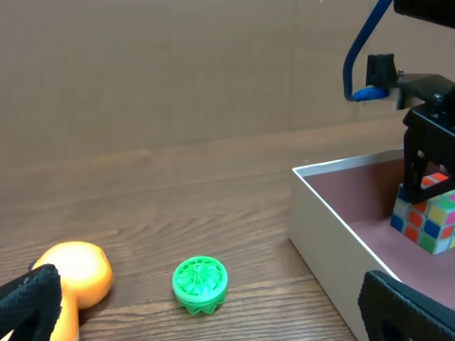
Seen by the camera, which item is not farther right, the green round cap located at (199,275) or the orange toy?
The orange toy

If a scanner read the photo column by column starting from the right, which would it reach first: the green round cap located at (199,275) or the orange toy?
The green round cap

